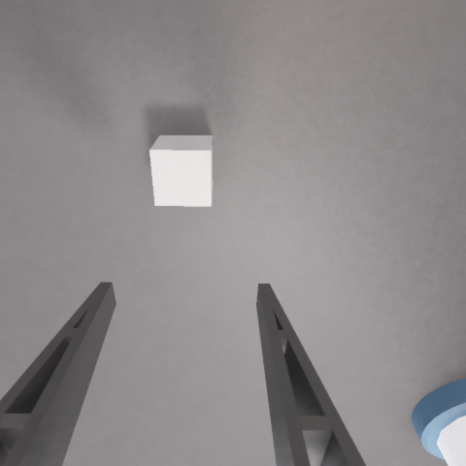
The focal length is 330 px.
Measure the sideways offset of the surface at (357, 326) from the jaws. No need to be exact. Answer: 11 centimetres to the right, approximately.
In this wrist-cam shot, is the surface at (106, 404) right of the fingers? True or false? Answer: false
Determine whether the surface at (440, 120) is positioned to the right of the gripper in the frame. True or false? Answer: true
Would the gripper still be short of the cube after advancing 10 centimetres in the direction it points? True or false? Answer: false
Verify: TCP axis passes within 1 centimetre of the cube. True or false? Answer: false
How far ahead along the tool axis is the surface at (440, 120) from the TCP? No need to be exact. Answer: About 8 centimetres along the axis.
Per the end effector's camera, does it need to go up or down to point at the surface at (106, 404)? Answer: Down, in the camera frame.
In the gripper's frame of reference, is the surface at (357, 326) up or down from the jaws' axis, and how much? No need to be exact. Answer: The surface at (357, 326) is 10 centimetres down.
